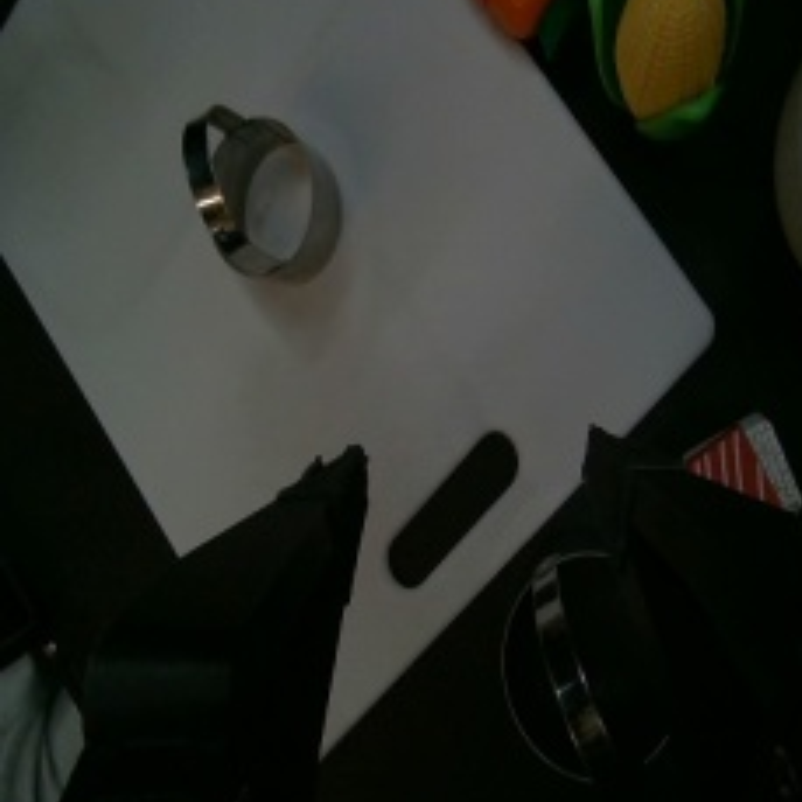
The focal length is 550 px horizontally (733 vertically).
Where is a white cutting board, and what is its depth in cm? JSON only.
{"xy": [492, 271], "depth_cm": 27.5}
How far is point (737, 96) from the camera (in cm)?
24.8
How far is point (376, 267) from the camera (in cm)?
28.8
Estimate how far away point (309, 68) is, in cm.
29.3
